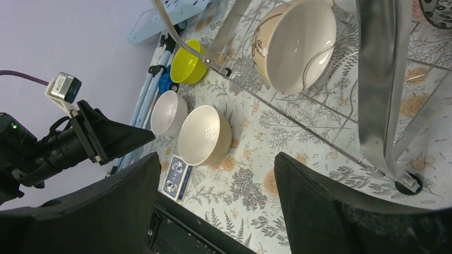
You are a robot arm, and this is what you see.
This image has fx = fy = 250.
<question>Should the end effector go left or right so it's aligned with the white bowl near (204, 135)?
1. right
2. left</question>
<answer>2. left</answer>
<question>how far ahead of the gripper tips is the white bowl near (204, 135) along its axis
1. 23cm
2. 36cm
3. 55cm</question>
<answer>1. 23cm</answer>
